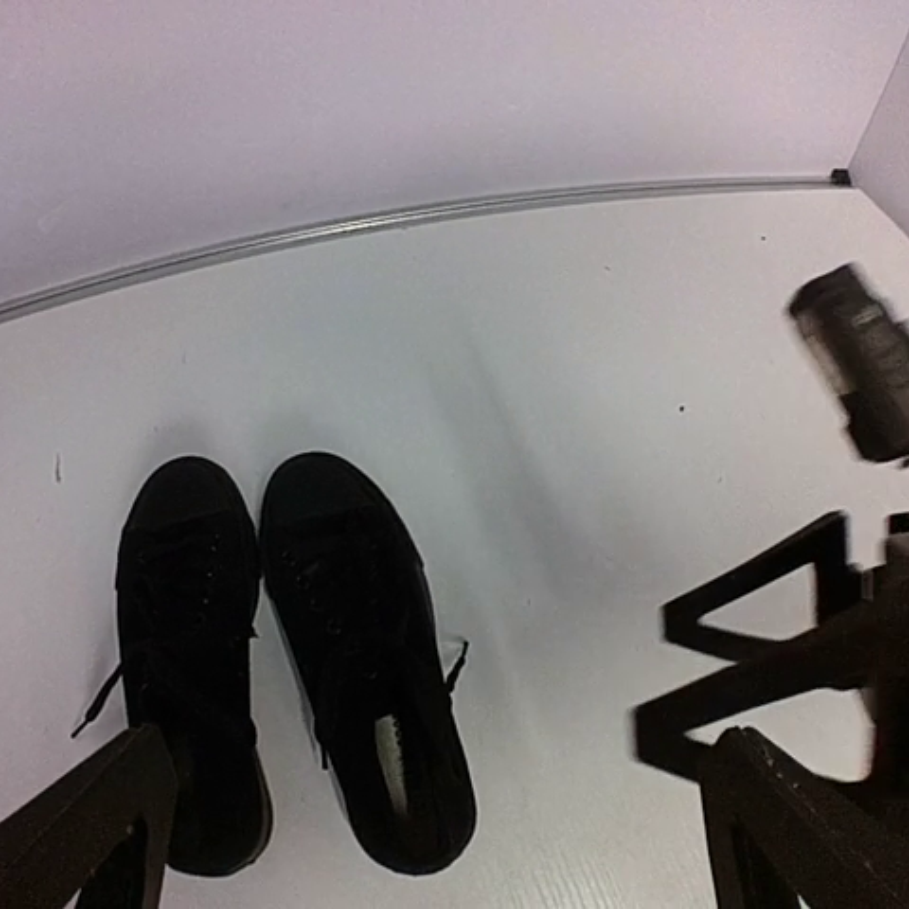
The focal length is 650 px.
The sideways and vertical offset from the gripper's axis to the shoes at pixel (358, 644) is 4.7 cm to the left and 15.0 cm down.
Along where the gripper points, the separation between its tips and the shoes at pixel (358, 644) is 18.7 cm.
